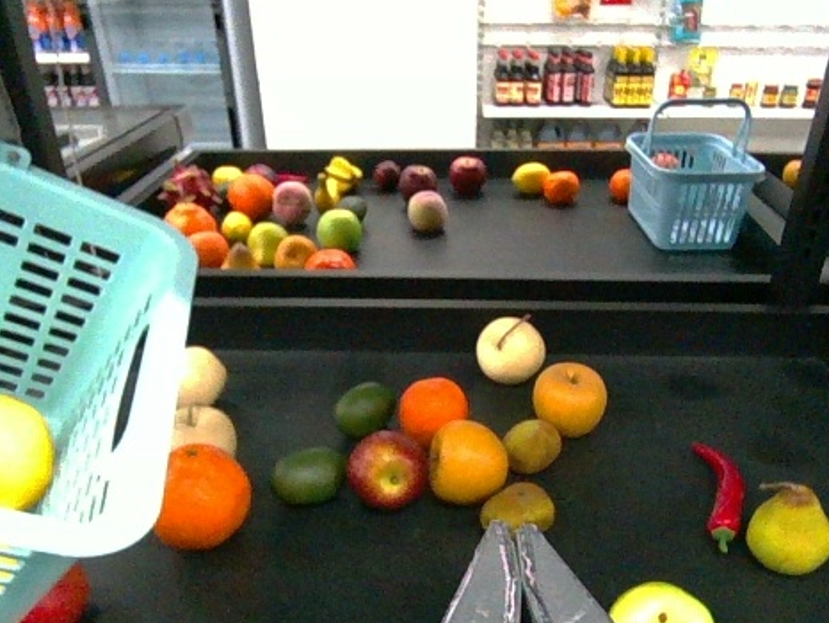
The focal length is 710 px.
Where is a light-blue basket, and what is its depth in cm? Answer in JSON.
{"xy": [41, 310], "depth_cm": 53.2}
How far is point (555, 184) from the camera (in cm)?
158.0
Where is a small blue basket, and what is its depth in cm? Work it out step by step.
Pixel: (696, 187)
Edges: (633, 177), (764, 173)
Size in pixels = √((764 − 633)² + (177 − 173)²) = 131 px
Actual size ≈ 25.1 cm
Depth = focal length × actual size / size in pixels = 710 × 25.1 / 131 = 136.0 cm
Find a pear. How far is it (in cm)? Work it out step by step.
Pixel: (790, 531)
Edges: (791, 483), (791, 575)
Size in pixels = 575 − 483 = 92 px
Actual size ≈ 8.3 cm
Depth = focal length × actual size / size in pixels = 710 × 8.3 / 92 = 64.1 cm
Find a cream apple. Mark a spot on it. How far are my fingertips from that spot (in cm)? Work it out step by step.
Where the fingertips would meet: at (504, 549), depth ≈ 10.0 cm
Cream apple: at (511, 351), depth ≈ 90.4 cm
Forward = object depth − fingertip depth = 90.4 − 10.0 = 80.4 cm
Right of the fingertips ≈ 7.2 cm
Down from the fingertips ≈ -7.1 cm
Distance = √(forward² + right² + down²) = √(80.4² + 7.2² + (-7.1)²) = 81.0 cm
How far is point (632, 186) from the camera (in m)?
1.486
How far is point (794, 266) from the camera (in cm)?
97.8
